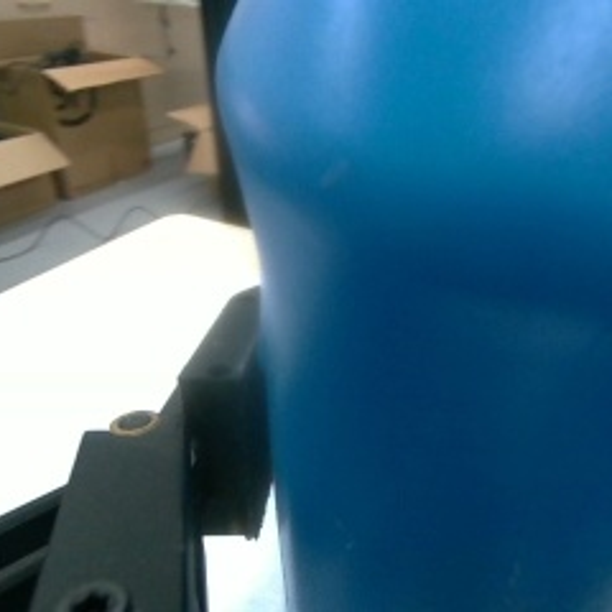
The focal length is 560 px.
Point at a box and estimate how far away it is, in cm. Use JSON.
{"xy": [77, 103], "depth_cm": 223.9}
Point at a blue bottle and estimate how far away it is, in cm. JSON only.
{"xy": [493, 381], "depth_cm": 5.0}
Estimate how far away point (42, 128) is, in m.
2.210
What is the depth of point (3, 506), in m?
0.269
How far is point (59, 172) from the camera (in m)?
2.259
